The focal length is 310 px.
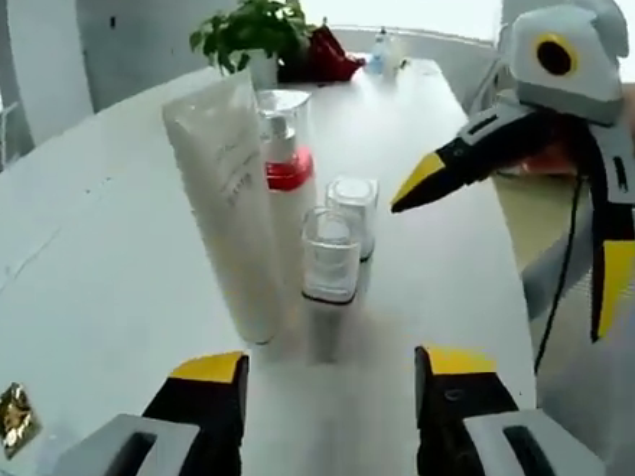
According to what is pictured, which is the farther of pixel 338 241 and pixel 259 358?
pixel 259 358

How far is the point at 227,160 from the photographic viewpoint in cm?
11.6

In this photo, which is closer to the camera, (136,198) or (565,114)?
(565,114)

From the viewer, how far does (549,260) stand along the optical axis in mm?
245

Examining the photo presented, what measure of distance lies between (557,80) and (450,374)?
6.78 inches

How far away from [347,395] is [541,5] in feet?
8.540

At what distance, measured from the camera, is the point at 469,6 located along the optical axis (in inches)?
59.71

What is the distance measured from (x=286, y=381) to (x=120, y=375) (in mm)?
136

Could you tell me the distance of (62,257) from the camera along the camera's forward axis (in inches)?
11.33

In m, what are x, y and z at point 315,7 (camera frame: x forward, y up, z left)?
(1.819, 1.713, 0.018)

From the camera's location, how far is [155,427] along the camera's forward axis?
57mm

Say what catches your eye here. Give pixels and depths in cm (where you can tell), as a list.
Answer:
- white round-edged table [110,224]: 33.9 cm
- potted plant [251,26]: 67.8 cm
- gold wrapper [9,417]

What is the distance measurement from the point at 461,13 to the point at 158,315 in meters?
2.436

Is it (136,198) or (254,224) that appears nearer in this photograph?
(254,224)

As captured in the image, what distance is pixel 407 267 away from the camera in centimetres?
28.7

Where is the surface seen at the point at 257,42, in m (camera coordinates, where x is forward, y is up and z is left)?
(0.710, 0.537, 0.168)

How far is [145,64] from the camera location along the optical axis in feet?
7.568

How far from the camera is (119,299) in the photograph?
0.820 ft
